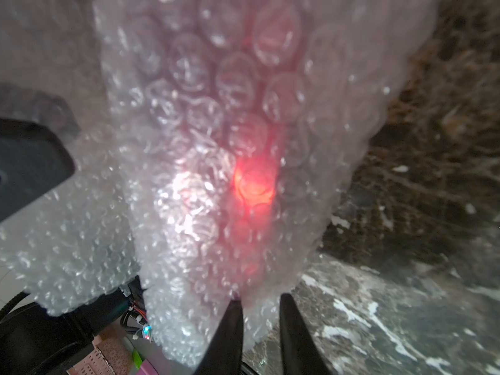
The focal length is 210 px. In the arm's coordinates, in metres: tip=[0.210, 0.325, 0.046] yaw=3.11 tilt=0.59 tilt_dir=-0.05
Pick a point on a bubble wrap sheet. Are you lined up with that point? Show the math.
Bubble wrap sheet: pixel (29, 43)
Spot straight below the gripper: (262, 306)
Error right in the image ≈ -0.071 m
Error up in the image ≈ 0.096 m
Image right, in the arm's axes = (cos(yaw), sin(yaw)) = (cos(3.11), sin(3.11)) = (-1.000, 0.032)
Image up, in the arm's axes = (-sin(yaw), cos(yaw)) = (-0.032, -1.000)
Move = error right × image right + error up × image up = -0.071 × (-1.000, 0.032) + 0.096 × (-0.032, -1.000) = (0.068, -0.098) m
Goal = tip + move = (0.210, 0.325) + (0.068, -0.098) = (0.278, 0.227) m
Distance to move = √(0.068² + (-0.098)²) = 0.119 m
Lined up (within 0.02 m)? 0.119 ≥ 0.02, so no
